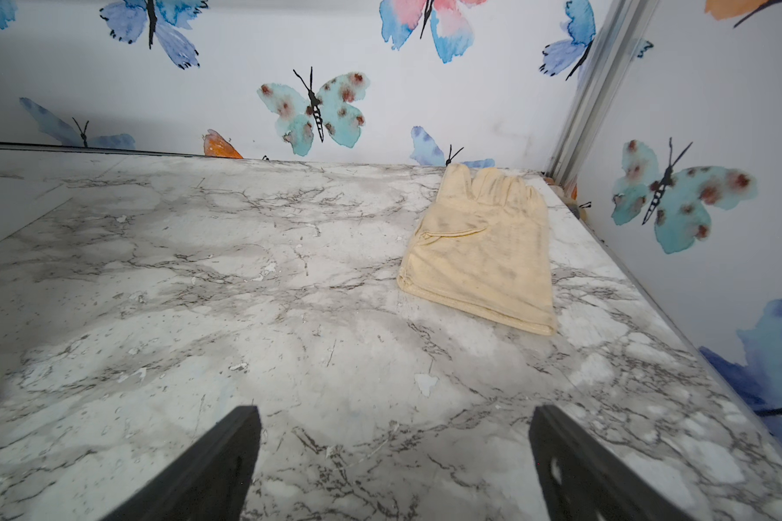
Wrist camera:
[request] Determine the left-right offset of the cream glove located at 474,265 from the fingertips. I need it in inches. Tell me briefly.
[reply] I'd say 2.9 inches right.
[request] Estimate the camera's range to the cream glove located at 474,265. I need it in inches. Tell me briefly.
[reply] Looks like 10.7 inches.
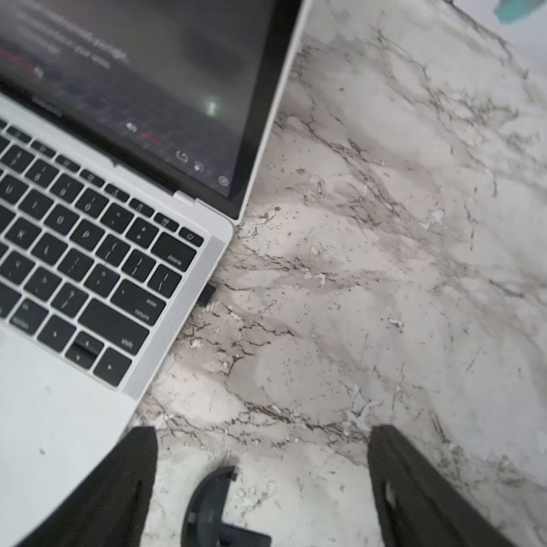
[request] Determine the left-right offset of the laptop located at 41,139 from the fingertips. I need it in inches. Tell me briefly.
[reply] I'd say 6.0 inches left.
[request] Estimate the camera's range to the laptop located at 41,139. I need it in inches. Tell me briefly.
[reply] Looks like 8.2 inches.
